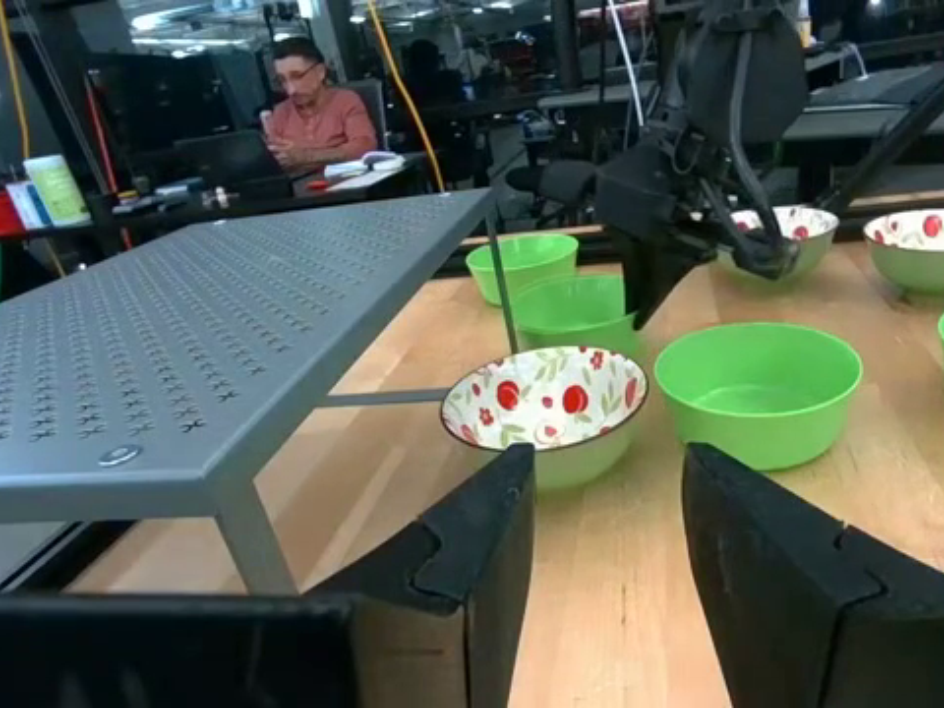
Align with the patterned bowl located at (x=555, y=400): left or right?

left

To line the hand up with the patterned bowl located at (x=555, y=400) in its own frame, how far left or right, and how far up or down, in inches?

left by 0.4, down by 4.5

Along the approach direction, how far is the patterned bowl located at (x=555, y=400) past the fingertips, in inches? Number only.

11.6

